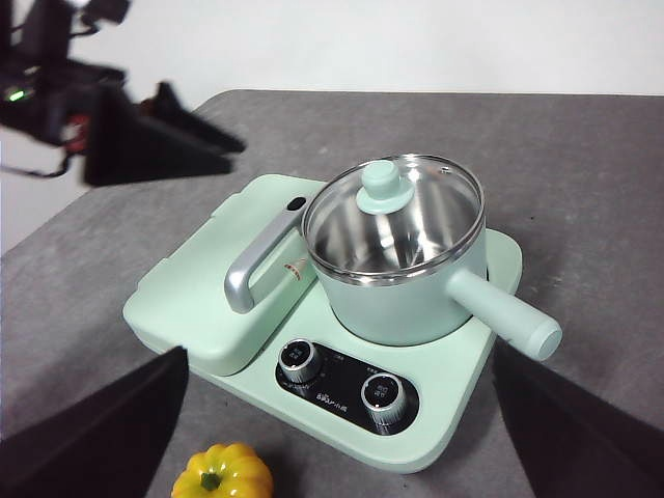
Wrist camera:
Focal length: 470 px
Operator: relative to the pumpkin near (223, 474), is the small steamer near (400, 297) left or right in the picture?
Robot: right
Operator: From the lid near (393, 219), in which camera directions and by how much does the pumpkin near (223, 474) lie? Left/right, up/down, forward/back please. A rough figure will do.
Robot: left 0.14 m, down 0.20 m, back 0.02 m
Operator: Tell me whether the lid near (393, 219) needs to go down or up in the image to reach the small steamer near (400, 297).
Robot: down
